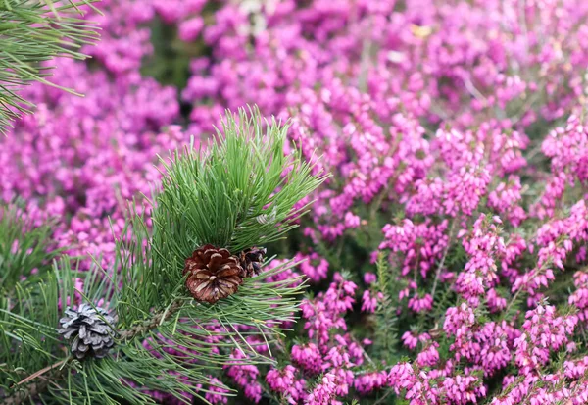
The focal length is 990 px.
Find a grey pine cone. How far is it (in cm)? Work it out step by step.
Position in the image: (88, 330)
Opposite edges: (65, 311), (109, 349)
Size in the image = sqrt((109 - 65)**2 + (349 - 311)**2) = 58 px
True size ~ 4.2 cm
Distance from the camera = focal length * true size / size in the image = 990 * 4.2 / 58 = 71.7 cm
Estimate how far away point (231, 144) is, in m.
0.65
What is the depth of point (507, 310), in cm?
78.7
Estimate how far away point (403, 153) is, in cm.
92.9
